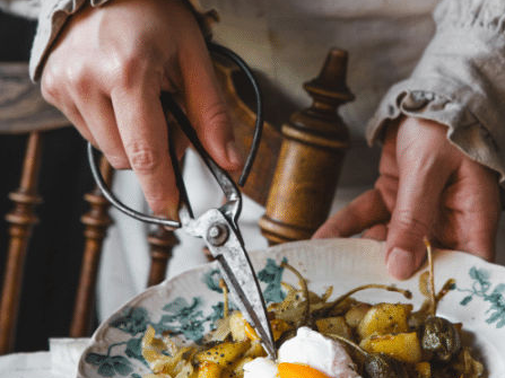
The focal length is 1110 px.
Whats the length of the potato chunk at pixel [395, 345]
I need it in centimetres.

3.1

